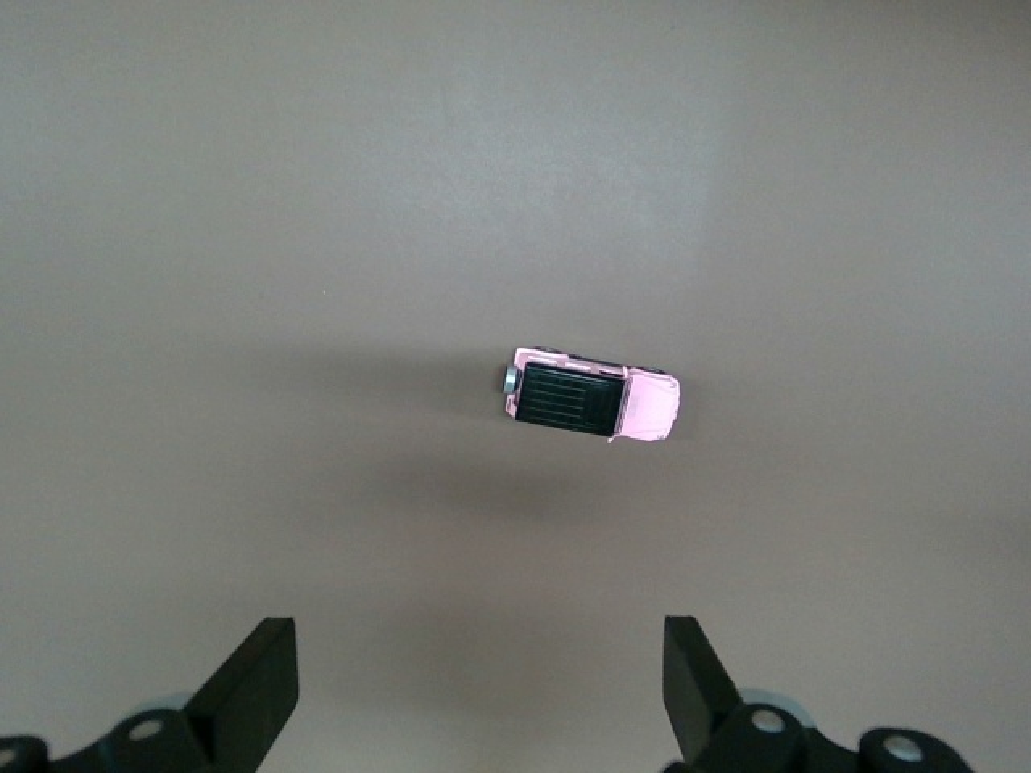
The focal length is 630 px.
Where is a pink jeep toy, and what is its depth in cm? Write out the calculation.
Pixel: (559, 390)
Endpoints: (504, 378), (675, 412)
Apparent size = √((675 - 504)² + (412 - 378)²) = 174 px
Real size ≈ 12.4 cm
Distance from the camera = focal length · real size / apparent size = 630 · 12.4 / 174 = 44.9 cm
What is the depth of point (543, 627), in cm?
51.8
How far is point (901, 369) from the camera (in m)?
0.481
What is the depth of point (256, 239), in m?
0.451
